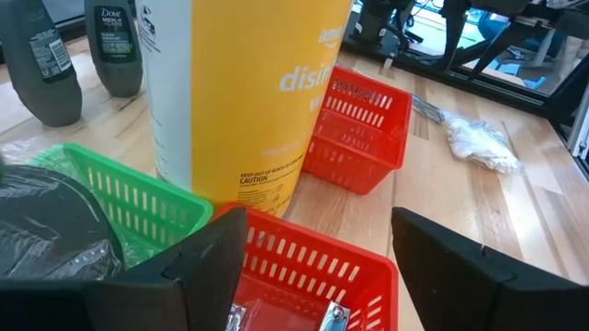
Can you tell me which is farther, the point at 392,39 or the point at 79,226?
the point at 392,39

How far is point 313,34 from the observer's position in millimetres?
133

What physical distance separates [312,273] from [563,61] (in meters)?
3.10

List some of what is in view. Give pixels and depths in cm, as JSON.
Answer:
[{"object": "red tray", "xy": [304, 268], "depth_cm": 20.1}]

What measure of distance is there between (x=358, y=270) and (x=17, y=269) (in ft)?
0.60

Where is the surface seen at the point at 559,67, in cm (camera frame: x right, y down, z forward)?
(210.5, -78.1, 234.2)

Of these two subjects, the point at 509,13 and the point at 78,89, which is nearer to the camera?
the point at 78,89

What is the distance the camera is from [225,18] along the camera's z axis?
116 mm

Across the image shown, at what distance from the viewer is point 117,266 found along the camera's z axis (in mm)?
176

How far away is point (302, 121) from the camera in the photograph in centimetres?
17.3

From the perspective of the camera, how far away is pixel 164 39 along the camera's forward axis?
129 millimetres

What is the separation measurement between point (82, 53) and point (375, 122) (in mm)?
393

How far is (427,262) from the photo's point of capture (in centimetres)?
8.2

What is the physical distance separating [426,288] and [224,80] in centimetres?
11.2

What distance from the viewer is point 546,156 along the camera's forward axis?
441 millimetres

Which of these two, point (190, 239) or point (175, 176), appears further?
point (175, 176)

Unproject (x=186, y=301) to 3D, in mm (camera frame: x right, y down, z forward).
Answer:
(-21, 27, 58)

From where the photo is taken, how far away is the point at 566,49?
2.28 metres
